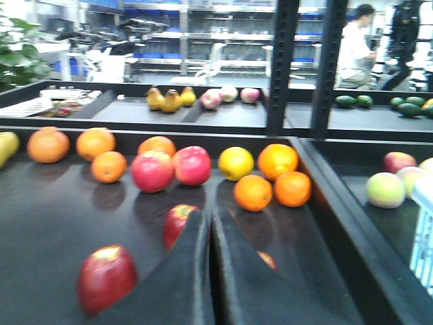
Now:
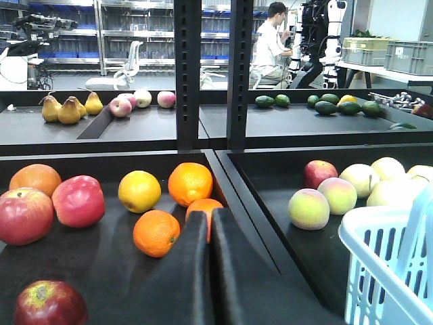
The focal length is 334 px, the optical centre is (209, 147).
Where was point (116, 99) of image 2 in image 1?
[206, 94]
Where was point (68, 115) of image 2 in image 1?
[169, 105]
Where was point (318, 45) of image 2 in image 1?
[406, 48]
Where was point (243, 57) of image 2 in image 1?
[333, 56]
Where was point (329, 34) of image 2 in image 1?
[420, 37]
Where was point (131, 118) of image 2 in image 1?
[218, 110]
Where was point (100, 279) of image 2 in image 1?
hidden
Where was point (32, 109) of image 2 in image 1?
[138, 99]
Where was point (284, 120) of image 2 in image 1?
[365, 118]
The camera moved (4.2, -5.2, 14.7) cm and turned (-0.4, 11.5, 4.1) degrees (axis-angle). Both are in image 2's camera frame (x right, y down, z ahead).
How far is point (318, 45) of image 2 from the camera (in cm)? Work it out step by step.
Match in image 1: (406, 48)
Lens distortion: small
Without the rotation = (406, 48) rotated by (0.4, -11.5, -4.1) degrees = (318, 44)
Parallax in y = 44 - 45 = -1 px, too small to triangulate
Estimated depth ≈ 243.9 cm
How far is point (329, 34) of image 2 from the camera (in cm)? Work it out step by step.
Match in image 1: (420, 37)
Lens distortion: small
Without the rotation = (420, 37) rotated by (0.4, -11.5, -4.1) degrees = (329, 34)
Parallax in x = 329 - 329 = 0 px, too small to triangulate
Estimated depth ≈ 240.2 cm
